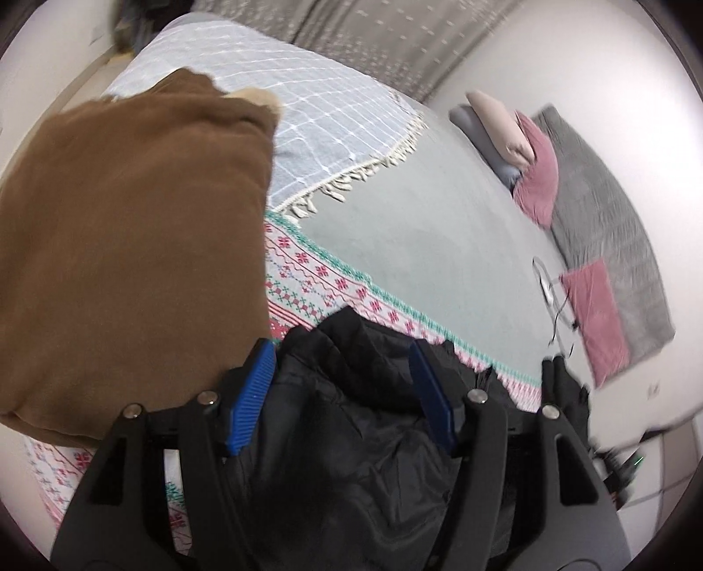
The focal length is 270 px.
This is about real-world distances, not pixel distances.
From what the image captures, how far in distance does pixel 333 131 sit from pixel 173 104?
367mm

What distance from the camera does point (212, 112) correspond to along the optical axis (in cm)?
18.6

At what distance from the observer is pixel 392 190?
0.485 m

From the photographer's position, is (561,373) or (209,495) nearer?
(209,495)

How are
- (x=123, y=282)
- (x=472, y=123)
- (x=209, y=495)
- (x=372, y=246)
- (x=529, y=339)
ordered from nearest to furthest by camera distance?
(x=209, y=495) → (x=123, y=282) → (x=372, y=246) → (x=529, y=339) → (x=472, y=123)

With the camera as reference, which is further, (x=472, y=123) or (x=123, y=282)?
(x=472, y=123)

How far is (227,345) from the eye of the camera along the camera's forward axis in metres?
0.141

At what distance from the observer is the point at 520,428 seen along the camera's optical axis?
0.200 ft

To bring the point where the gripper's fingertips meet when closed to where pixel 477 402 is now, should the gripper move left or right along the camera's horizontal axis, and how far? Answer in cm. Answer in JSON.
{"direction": "right", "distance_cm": 4.1}

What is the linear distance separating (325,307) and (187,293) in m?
0.165

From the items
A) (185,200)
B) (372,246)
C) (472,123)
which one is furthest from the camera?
(472,123)

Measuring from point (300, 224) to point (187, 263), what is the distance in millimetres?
193

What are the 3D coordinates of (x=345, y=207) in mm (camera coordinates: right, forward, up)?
(3, 387, 106)

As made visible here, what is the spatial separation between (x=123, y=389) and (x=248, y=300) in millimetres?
94

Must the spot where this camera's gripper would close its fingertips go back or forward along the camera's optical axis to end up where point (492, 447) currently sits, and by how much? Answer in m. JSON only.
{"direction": "back", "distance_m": 0.079}

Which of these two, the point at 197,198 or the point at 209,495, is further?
the point at 197,198

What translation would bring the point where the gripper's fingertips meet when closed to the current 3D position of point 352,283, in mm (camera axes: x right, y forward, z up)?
(11, 193, 32)

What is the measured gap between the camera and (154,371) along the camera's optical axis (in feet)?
0.366

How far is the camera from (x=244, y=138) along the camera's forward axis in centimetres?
20.6

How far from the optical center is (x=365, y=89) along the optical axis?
0.742 metres

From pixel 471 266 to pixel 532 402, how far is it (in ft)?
1.147

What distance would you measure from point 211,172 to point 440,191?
0.569 m

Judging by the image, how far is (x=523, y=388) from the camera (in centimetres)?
45.3

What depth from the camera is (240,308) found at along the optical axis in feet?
0.507

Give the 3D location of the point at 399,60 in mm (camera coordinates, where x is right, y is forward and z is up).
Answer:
(417, 1500, 1646)

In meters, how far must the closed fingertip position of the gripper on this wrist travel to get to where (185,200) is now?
0.144

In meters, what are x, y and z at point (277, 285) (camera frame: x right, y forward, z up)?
(-0.066, 0.266, -0.005)
